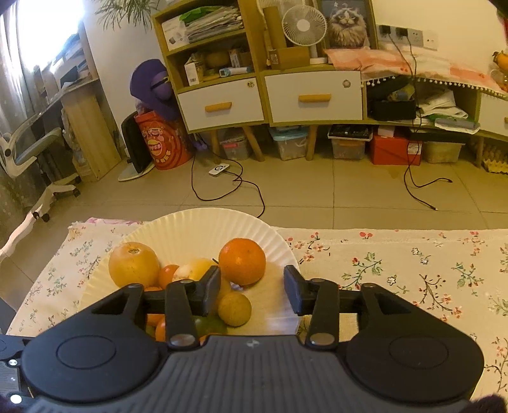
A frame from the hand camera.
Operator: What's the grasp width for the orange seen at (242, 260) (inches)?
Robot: About 1.5 in across.
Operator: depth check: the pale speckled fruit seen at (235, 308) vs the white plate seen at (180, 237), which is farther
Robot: The more distant is the white plate.
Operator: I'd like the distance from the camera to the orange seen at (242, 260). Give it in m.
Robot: Close to 0.176 m.
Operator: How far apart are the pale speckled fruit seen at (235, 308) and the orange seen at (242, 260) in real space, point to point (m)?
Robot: That's roughly 0.037 m.
